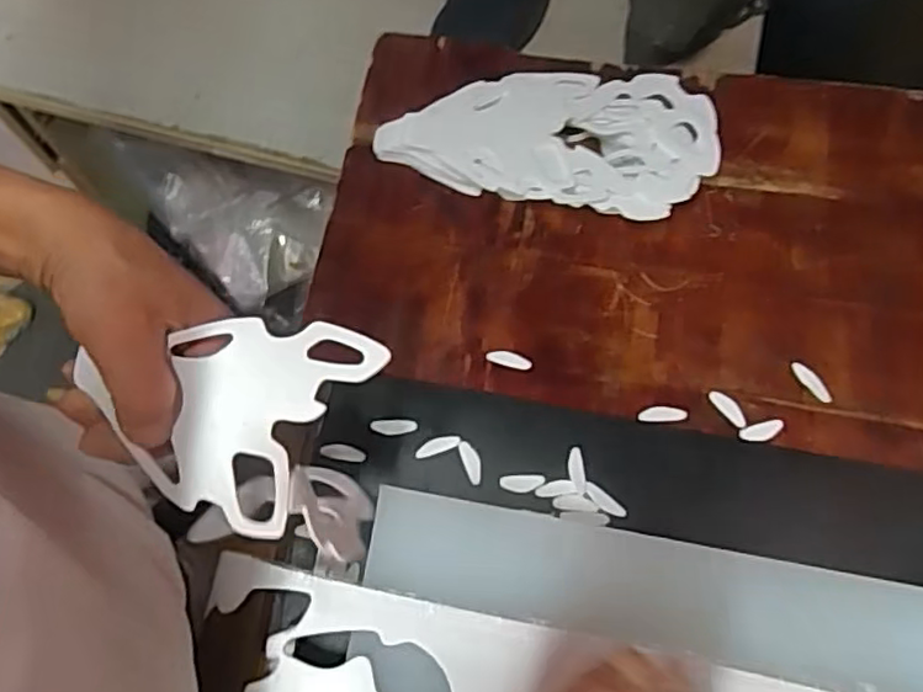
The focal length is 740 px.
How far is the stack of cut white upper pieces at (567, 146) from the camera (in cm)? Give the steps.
Edges: (370, 144), (721, 151)
True span ≈ 28.0 cm
Apparent span = √((721 − 370)² + (151 − 144)²) = 351 px
Distance from the camera = focal length × true span ÷ apparent span = 740 × 28.0 ÷ 351 = 59.0 cm
